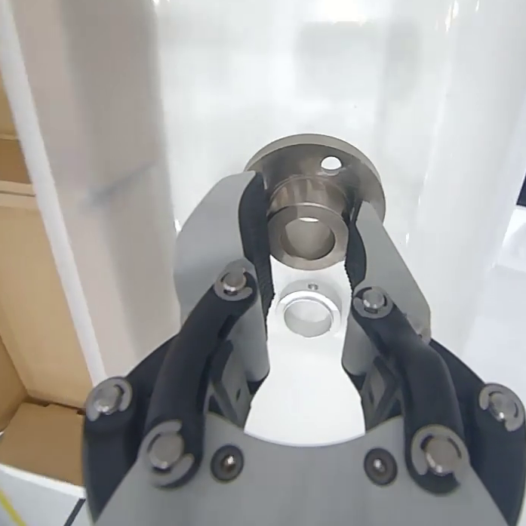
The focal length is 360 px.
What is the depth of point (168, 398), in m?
0.067
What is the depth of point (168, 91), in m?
0.223
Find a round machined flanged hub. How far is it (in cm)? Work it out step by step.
Position in the image: (317, 178)
Endpoints: (300, 135), (339, 260)
Size in the image = sqrt((339 - 300)^2 + (260 - 135)^2) = 131 px
Actual size: about 5.0 cm
Depth = focal length * actual size / size in the image = 360 * 5.0 / 131 = 13.7 cm
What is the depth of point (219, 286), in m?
0.090
